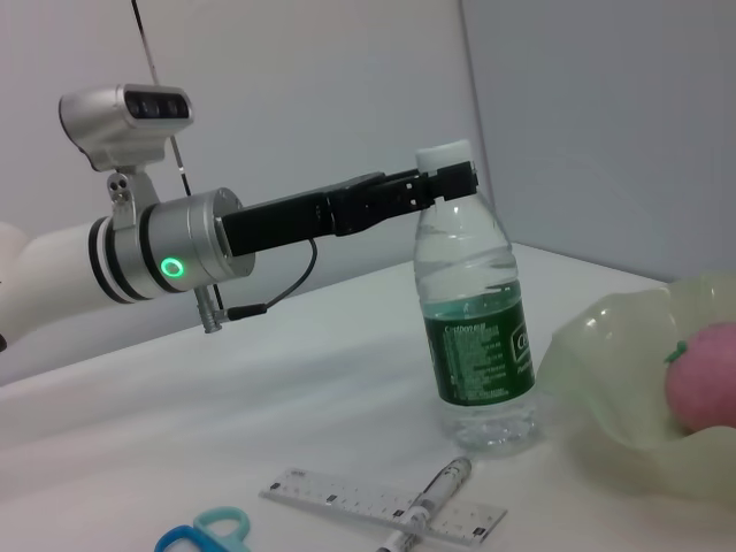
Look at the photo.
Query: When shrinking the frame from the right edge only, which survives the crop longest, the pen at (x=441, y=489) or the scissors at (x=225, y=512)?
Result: the scissors
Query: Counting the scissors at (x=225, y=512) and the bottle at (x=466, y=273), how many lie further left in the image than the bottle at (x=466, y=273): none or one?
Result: one
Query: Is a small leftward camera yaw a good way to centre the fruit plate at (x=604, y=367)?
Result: no
